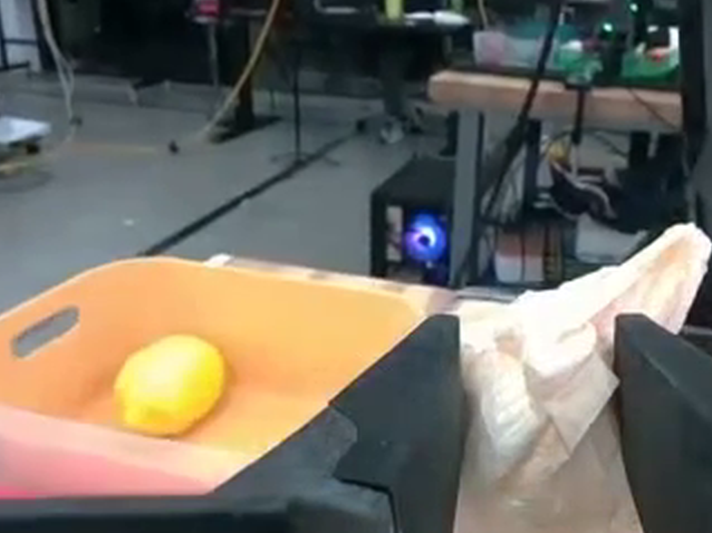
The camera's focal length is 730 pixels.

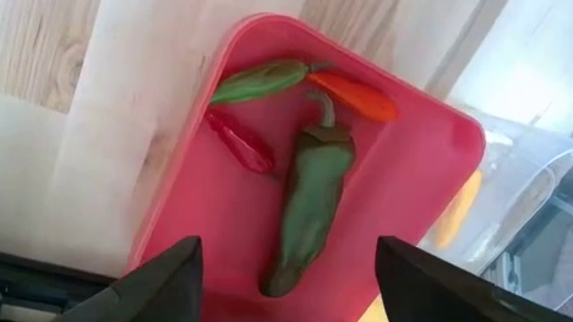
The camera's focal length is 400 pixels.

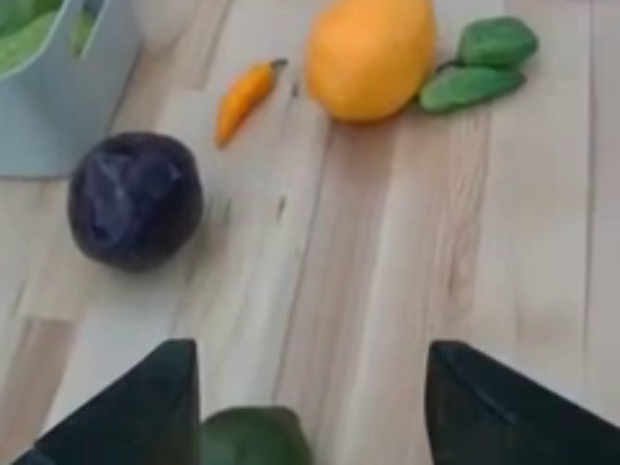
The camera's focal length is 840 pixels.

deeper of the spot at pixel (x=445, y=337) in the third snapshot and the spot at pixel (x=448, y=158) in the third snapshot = The spot at pixel (x=448, y=158) in the third snapshot
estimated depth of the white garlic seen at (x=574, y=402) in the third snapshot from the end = 0.09 meters
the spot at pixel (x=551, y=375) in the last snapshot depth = 0.34 meters
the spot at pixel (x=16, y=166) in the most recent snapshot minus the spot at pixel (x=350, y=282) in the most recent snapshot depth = 0.06 meters
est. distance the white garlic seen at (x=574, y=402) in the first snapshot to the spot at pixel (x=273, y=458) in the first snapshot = 0.04 meters
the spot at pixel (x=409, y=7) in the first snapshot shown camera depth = 3.90 meters
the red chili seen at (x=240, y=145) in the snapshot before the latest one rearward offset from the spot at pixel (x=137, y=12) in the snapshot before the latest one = 0.03 meters
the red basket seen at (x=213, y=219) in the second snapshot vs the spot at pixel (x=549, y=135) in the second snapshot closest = The red basket seen at (x=213, y=219) in the second snapshot
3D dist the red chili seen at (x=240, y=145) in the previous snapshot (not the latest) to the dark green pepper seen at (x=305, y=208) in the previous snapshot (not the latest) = 0.05 meters
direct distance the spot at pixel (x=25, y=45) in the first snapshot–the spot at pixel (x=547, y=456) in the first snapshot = 5.74 meters
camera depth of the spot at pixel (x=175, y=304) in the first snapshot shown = 0.47 meters
